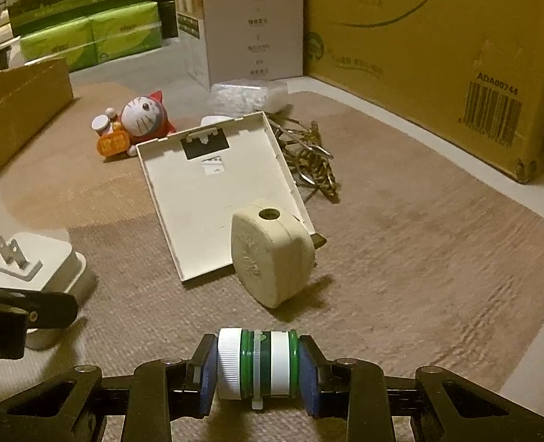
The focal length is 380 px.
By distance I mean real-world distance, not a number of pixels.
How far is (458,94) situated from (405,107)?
70mm

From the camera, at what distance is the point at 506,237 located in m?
0.236

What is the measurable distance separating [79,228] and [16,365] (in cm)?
11.4

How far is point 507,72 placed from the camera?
263mm

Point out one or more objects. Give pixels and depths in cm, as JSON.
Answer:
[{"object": "green-and-white capped bottle", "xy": [258, 364], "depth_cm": 12.6}]

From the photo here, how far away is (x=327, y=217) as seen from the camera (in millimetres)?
259

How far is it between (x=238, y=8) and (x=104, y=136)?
225mm

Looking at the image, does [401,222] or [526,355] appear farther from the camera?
[401,222]

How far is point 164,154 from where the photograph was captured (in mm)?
231

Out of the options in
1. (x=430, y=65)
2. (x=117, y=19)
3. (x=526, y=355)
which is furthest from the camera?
(x=117, y=19)

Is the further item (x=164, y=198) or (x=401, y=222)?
(x=401, y=222)

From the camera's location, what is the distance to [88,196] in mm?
284

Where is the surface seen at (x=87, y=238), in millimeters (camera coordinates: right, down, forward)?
(-126, 10, 245)

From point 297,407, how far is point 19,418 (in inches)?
4.81

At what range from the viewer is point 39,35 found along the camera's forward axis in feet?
1.740

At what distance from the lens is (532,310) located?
18.8 centimetres

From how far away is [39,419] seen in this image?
5.7 cm

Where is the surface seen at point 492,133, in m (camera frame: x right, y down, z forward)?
(0.196, -0.081, 0.301)
